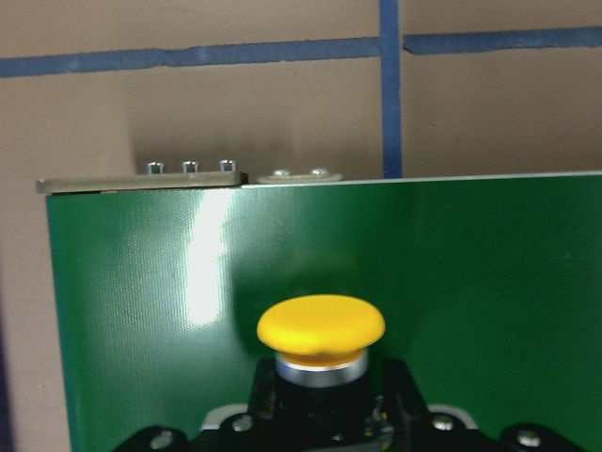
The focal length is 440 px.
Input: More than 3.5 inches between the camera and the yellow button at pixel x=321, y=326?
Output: Yes.
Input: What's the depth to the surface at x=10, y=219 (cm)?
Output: ~24.0 centimetres.
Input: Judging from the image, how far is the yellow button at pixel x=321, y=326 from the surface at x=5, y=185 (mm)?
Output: ~202 millimetres.
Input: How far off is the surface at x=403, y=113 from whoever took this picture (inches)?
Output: ~9.0 inches.
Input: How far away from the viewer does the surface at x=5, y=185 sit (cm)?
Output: ~23.8 centimetres.
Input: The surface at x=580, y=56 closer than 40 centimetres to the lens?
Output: Yes.
